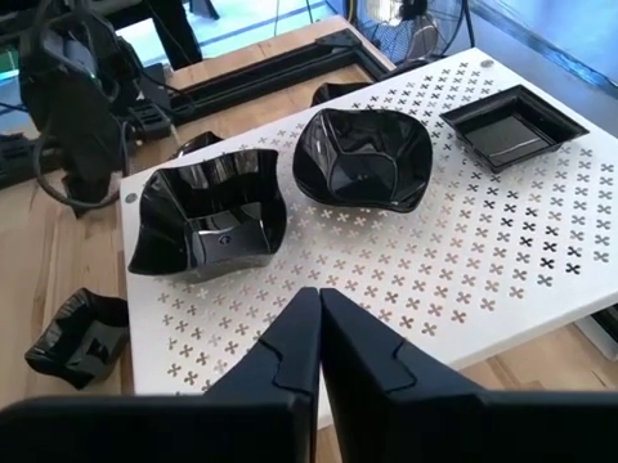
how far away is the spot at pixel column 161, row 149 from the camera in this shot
Approx. 60.8 cm
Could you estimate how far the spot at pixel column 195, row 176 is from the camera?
Approx. 26.5 cm
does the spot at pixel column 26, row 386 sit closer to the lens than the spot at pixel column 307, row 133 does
Nope
